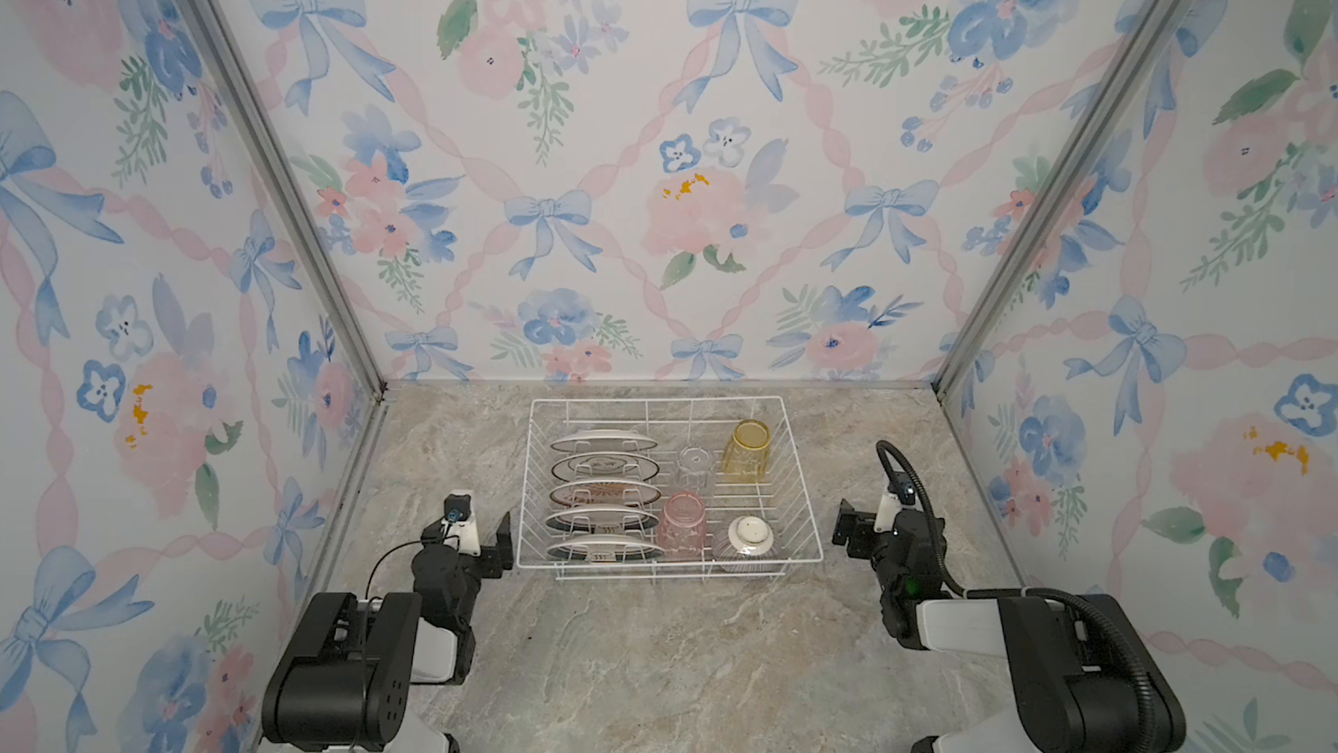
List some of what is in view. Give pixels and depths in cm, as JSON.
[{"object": "white wire dish rack", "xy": [679, 489], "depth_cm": 99.1}, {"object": "small white bowl", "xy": [749, 536], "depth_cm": 92.2}, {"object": "yellow plastic cup", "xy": [744, 460], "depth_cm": 100.5}, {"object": "pink plastic cup", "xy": [682, 528], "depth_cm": 90.0}, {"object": "clear plastic cup", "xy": [694, 463], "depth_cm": 96.6}]
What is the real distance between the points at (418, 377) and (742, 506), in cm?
71.9
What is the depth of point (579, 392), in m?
1.218
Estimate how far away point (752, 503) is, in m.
1.050
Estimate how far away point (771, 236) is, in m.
1.015
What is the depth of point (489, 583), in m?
0.954
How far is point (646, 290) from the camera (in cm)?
109.8
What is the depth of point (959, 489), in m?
1.070
